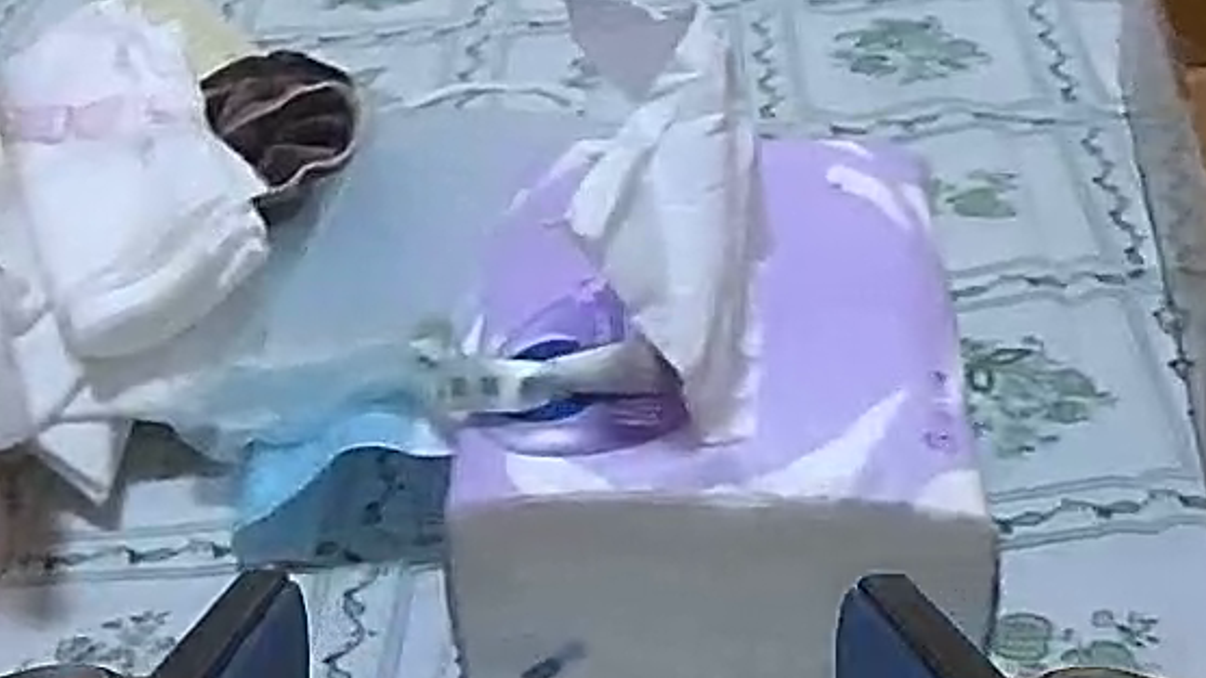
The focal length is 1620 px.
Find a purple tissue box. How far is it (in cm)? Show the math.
Location: (641, 594)
Edges: (448, 507), (965, 406)
Size in pixels = sqrt((965 - 448)^2 + (507 - 406)^2) = 527 px
True size: about 9.6 cm
Distance = focal length * true size / size in pixels = 1620 * 9.6 / 527 = 29.5 cm
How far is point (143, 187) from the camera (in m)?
0.402
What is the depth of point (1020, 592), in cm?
33.5
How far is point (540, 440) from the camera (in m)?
0.291
